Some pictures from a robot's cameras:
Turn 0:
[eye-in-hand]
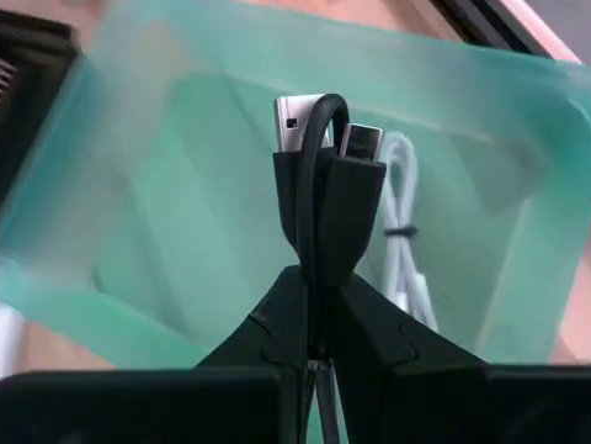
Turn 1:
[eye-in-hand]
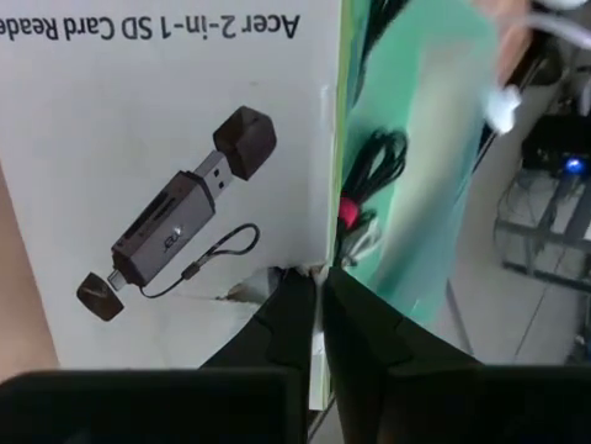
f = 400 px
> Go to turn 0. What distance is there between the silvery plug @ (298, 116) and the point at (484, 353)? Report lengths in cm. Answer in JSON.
{"answer_cm": 17.0}
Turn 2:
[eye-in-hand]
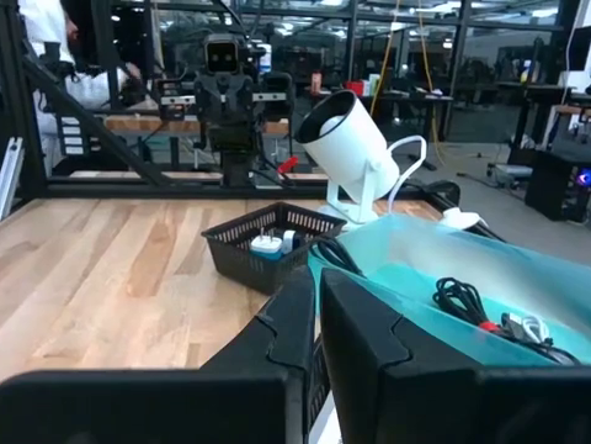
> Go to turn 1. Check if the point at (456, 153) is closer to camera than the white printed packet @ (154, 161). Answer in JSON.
{"answer": false}
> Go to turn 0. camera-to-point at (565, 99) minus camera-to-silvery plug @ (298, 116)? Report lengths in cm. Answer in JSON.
{"answer_cm": 7.6}
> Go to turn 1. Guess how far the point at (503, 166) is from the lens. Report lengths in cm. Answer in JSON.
{"answer_cm": 298.4}
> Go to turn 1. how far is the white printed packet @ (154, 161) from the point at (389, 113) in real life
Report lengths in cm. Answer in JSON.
{"answer_cm": 30.7}
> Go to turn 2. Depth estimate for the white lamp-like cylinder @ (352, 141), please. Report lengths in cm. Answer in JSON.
{"answer_cm": 58.2}
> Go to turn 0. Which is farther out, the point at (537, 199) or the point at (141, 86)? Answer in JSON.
{"answer": "point at (141, 86)"}
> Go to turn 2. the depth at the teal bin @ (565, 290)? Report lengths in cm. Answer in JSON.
{"answer_cm": 41.5}
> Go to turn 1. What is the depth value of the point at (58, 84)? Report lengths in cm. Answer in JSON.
{"answer_cm": 8.6}
